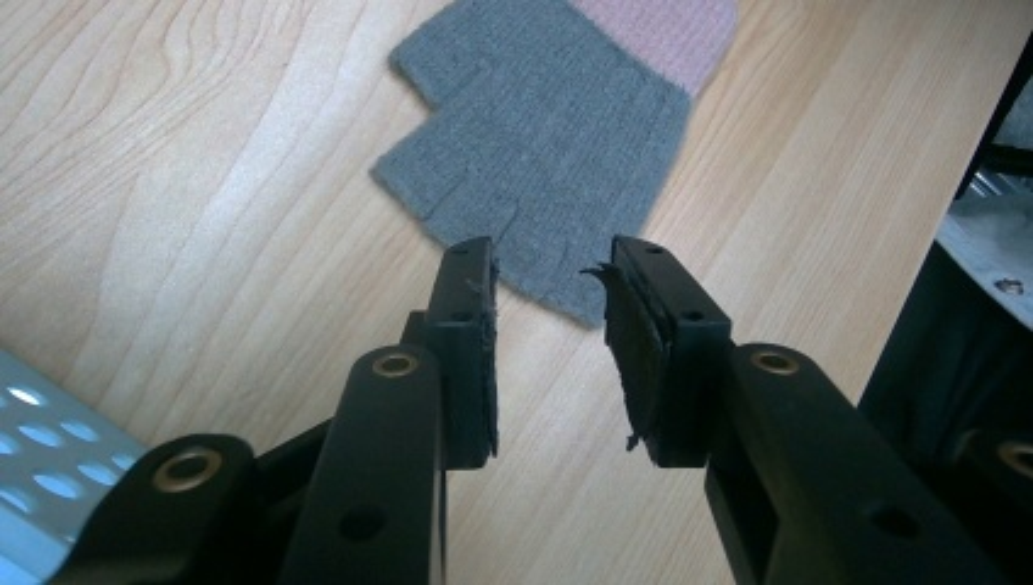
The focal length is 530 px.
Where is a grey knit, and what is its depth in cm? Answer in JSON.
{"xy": [532, 164], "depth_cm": 18.9}
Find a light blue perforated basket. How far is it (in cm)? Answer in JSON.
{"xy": [69, 454], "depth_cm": 11.9}
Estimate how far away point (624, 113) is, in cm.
20.0
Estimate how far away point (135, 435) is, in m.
0.155
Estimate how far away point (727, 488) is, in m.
0.075
